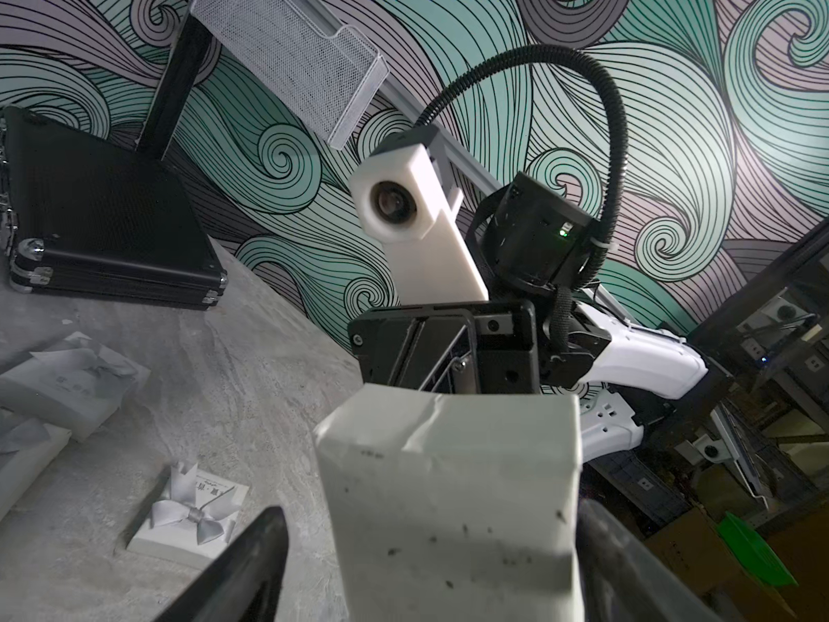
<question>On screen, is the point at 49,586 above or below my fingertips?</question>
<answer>Below</answer>
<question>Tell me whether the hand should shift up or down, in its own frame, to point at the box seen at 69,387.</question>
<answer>Down</answer>
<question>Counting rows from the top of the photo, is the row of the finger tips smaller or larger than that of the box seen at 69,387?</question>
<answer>Larger</answer>
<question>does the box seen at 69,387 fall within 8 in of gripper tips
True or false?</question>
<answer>False</answer>
